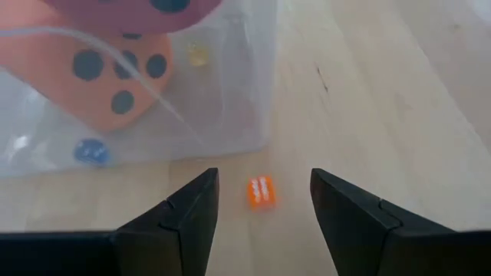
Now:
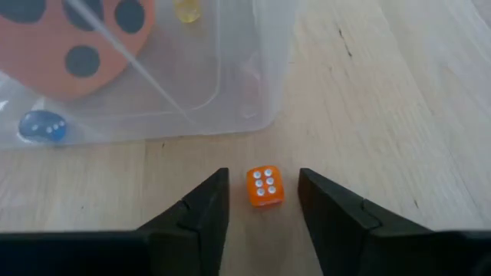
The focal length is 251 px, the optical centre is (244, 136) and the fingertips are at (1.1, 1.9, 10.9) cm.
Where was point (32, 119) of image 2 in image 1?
[84, 145]
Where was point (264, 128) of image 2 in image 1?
[260, 148]
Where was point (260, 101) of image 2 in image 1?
[257, 127]
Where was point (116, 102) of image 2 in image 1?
[144, 132]
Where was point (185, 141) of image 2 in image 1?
[200, 161]
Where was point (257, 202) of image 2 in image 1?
[255, 206]
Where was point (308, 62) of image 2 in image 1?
[293, 95]
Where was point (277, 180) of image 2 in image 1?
[270, 187]
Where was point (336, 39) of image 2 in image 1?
[315, 75]
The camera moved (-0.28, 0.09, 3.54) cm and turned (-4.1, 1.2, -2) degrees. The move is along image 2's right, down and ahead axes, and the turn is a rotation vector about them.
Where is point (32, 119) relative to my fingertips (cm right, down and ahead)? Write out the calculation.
Same point in image 1: (84, 145)
Lens distortion: small
With the camera's turn undone = (84, 145) rotated by (4.1, -1.2, 2) degrees = (76, 121)
Shift in x = 76 - 32 = 44 px
Pixels from centre = 76 - 244 = -168 px
Depth = (focal length × move right - pixels from centre × move ahead) / shift = (251 × (-0.28) - (-168) × 3.54) / 44 = (-70.28 - (-594.72)) / 44 = 524.44 / 44 = 11.9 cm
Right of the camera = (x - centre x) × depth / focal length = (32 - 244) × 11.9 / 251 = -10.1 cm
Down from the camera = (y - centre y) × depth / focal length = (119 - 136) × 11.9 / 251 = -0.8 cm
Offset = (right, down, depth) - fingertips = (-10.1, -0.8, 11.9) - (1.1, 1.9, 10.9) = (-11.2, -2.7, 1.0) cm
If I closed now, would that point be between the fingertips? no
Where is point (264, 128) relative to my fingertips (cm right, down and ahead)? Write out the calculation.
Same point in image 1: (260, 148)
Lens distortion: small
With the camera's turn undone = (260, 148) rotated by (4.1, -1.2, 2) degrees = (255, 130)
Shift in x = 255 - 264 = -9 px, too small to triangulate
Depth ≈ 12.2 cm
Right of the camera = (x - centre x) × depth / focal length = (264 - 244) × 12.2 / 251 = 1.0 cm
Down from the camera = (y - centre y) × depth / focal length = (128 - 136) × 12.2 / 251 = -0.4 cm
Offset = (right, down, depth) - fingertips = (1.0, -0.4, 12.2) - (1.1, 1.9, 10.9) = (-0.1, -2.3, 1.3) cm
If I closed now, would that point be between the fingertips? no
